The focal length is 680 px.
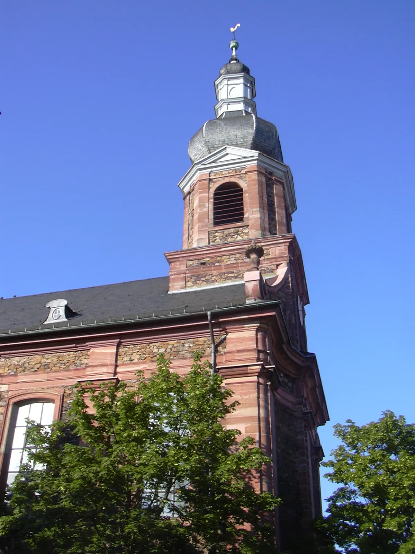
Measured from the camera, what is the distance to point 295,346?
1897cm

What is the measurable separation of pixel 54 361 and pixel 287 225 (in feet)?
32.1

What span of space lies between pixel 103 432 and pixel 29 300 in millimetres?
11466

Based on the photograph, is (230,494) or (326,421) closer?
(230,494)

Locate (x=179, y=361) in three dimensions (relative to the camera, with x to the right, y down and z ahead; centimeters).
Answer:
(-65, 198, 1598)

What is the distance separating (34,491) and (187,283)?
9.45m

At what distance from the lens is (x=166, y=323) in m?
16.5

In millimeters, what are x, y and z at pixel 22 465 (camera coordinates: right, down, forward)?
(-3470, 3528, 12704)

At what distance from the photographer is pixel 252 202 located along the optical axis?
880 inches

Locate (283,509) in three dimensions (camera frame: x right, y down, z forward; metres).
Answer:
(1.67, 5.07, 14.81)

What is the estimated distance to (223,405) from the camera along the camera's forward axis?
12859mm

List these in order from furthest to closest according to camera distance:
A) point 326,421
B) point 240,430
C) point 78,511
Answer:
1. point 326,421
2. point 240,430
3. point 78,511

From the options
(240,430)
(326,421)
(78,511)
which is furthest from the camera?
(326,421)

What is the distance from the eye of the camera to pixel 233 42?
33286 millimetres

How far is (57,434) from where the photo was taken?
12533mm

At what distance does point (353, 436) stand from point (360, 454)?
0.56m

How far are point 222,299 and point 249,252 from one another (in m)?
1.49

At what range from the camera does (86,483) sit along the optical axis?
37.5 feet

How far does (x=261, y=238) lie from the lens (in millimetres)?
20894

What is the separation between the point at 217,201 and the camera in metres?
23.0

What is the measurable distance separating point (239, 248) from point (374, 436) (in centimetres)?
744

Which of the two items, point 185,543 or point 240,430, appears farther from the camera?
point 240,430

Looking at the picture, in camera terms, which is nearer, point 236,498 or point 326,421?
point 236,498
